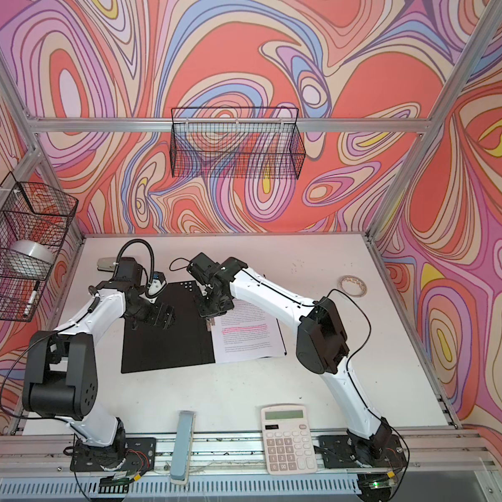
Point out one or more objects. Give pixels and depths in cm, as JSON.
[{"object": "pink white calculator", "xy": [290, 448], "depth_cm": 73.7}, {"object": "grey tape roll in basket", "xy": [45, 254], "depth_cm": 75.0}]
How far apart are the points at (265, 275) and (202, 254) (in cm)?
40.3
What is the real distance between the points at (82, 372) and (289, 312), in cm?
37.0
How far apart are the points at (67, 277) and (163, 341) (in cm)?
48.9
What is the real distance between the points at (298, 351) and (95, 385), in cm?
37.4
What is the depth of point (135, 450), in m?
0.742
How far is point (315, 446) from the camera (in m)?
0.742
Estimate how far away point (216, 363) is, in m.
0.892
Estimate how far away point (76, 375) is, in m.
0.458
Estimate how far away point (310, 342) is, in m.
0.552
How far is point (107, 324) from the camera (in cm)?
59.0
